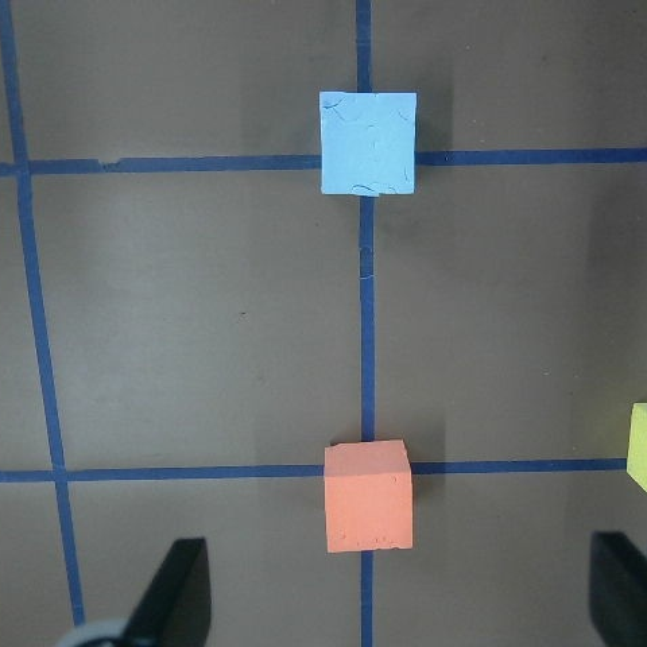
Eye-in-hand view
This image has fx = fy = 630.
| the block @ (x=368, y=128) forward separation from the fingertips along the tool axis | 24.2 centimeters |
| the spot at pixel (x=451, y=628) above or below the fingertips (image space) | below |
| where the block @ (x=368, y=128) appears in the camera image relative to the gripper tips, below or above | above |
